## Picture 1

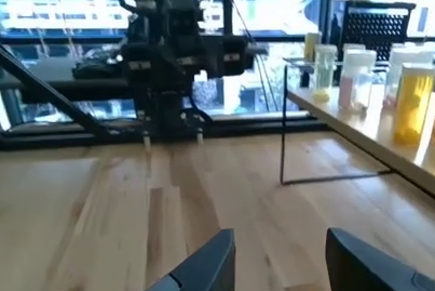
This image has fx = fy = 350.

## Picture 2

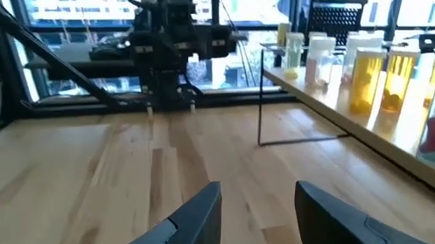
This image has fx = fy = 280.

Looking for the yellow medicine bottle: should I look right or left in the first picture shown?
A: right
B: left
A
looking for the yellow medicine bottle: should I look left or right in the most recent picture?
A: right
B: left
A
